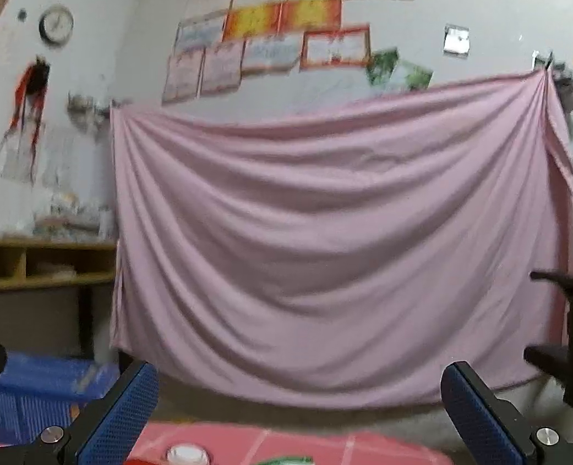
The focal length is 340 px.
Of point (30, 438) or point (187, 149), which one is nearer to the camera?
point (30, 438)

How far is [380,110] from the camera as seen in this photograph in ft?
3.500

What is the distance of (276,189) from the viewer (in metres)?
1.120

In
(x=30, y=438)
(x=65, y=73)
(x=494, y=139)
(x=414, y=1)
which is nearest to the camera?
(x=30, y=438)

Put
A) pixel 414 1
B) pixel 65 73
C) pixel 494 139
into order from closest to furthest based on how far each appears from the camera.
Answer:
pixel 494 139, pixel 414 1, pixel 65 73

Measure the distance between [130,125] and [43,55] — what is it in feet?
1.930

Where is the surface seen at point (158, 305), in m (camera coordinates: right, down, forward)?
(-0.477, 0.265, 1.174)

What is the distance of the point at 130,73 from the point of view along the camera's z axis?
1.469 metres

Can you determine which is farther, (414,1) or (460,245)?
(414,1)

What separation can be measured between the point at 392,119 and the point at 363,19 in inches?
19.67

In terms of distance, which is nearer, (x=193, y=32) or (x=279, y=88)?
(x=279, y=88)

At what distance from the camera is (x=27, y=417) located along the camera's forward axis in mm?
222

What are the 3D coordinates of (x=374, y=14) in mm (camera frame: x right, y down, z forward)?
(347, -905, 1141)

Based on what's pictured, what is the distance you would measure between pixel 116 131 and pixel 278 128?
73.5cm

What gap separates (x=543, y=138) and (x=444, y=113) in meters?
0.381

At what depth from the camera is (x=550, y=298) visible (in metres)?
0.867

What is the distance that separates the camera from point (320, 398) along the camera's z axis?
1.028m

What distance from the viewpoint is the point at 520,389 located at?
87.0 cm

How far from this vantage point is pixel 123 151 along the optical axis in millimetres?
1303

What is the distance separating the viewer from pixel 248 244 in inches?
44.07

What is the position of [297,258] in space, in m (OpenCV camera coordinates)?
(0.035, 0.082, 1.081)

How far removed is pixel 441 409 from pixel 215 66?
160.9 centimetres

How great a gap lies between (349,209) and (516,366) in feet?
2.591
